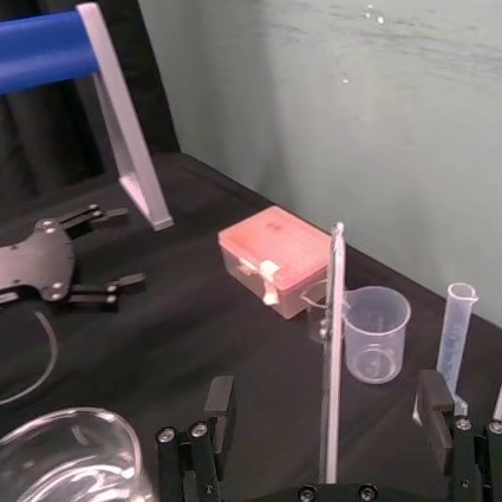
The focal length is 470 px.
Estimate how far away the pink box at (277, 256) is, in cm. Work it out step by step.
Actual size ≈ 9.4 cm
Opposite edges: (250, 289), (306, 223)
Size in pixels = √((306 − 250)² + (289 − 223)²) = 87 px
Distance = focal length × actual size / size in pixels = 470 × 9.4 / 87 = 50.8 cm
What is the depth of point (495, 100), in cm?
62.6
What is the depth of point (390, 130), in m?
0.797
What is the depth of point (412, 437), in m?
0.358
